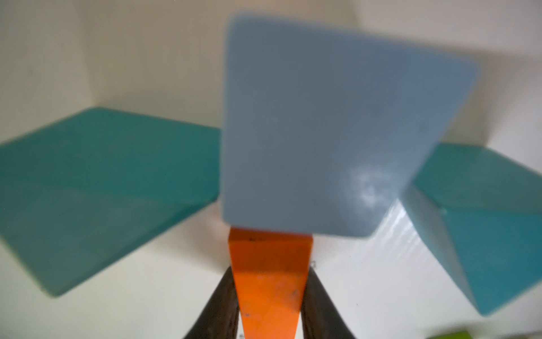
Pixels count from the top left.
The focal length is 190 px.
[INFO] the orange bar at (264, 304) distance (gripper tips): 0.015 metres
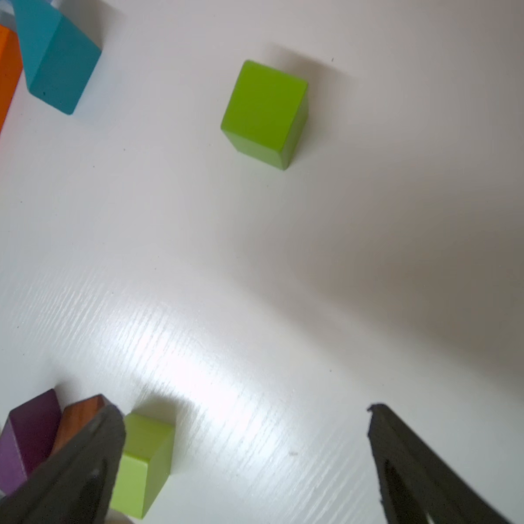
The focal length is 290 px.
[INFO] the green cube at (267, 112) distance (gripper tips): 0.115 metres
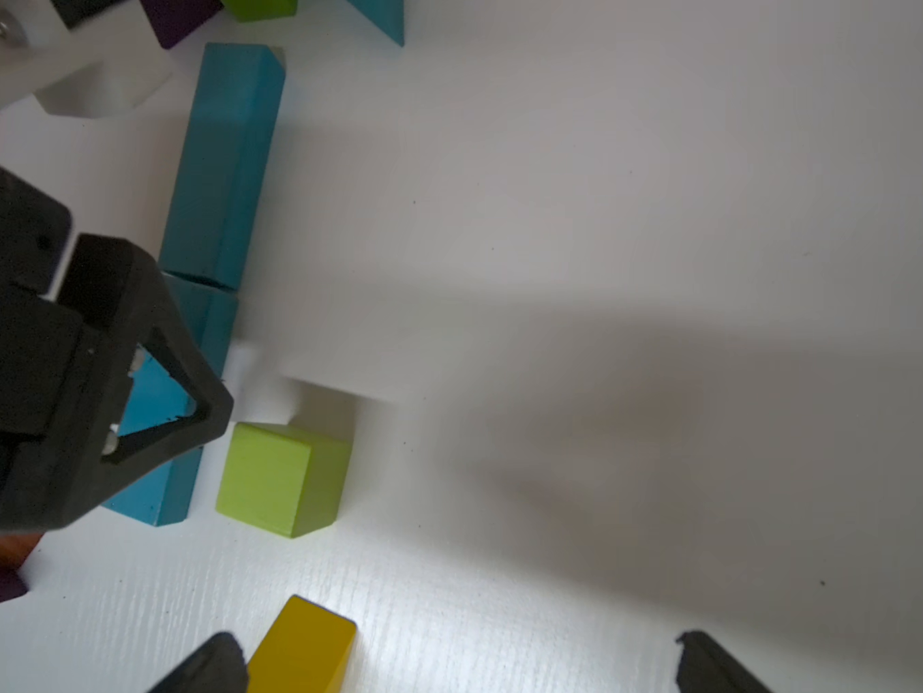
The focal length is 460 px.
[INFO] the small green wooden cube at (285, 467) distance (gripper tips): 0.084 metres
